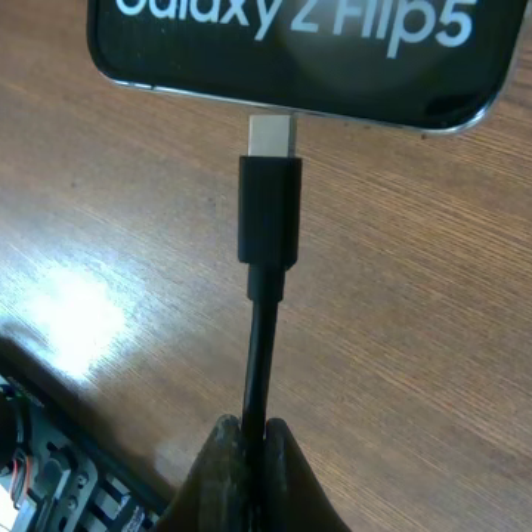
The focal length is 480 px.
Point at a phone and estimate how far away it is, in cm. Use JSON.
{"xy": [389, 61], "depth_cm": 6.9}
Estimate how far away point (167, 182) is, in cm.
37.4
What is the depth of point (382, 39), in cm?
6.9
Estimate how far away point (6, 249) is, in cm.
44.4
